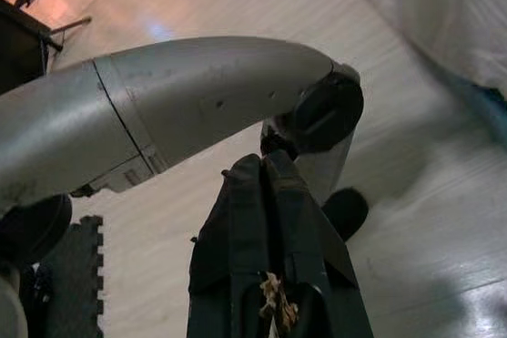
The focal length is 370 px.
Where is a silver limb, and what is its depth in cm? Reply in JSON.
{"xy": [163, 112], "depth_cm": 21.8}
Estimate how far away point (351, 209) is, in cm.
60.0
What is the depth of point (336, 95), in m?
0.295
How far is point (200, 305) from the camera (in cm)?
6.4
